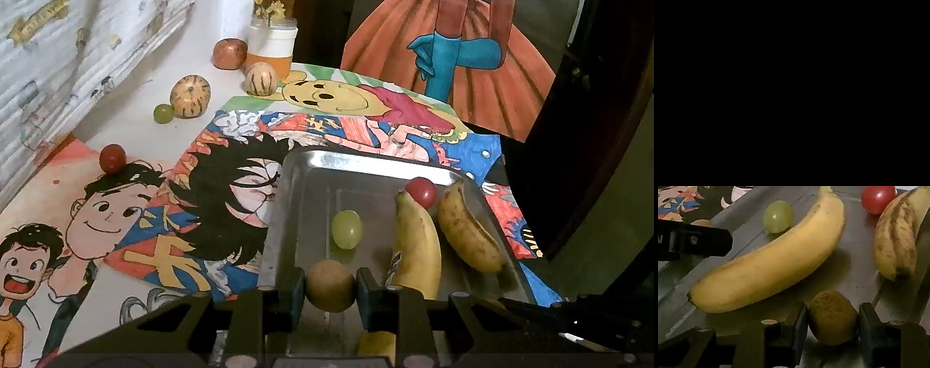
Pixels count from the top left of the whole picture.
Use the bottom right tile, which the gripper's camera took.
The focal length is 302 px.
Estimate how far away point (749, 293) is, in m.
0.175
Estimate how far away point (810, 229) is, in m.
0.200
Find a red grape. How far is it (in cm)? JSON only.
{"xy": [878, 196], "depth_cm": 24.8}
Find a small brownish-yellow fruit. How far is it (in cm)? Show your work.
Position in the image: (832, 316)
Endpoints: (826, 290), (839, 345)
Apparent size = √((839 - 826)² + (345 - 290)²) = 57 px
Actual size ≈ 2.6 cm
Depth = focal length · actual size / apparent size = 302 · 2.6 / 57 = 13.8 cm
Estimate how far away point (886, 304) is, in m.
0.180
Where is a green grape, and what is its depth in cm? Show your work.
Position in the image: (778, 216)
Endpoints: (764, 224), (793, 210)
Apparent size = √((793 - 764)² + (224 - 210)²) = 32 px
Actual size ≈ 2.7 cm
Depth = focal length · actual size / apparent size = 302 · 2.7 / 32 = 25.5 cm
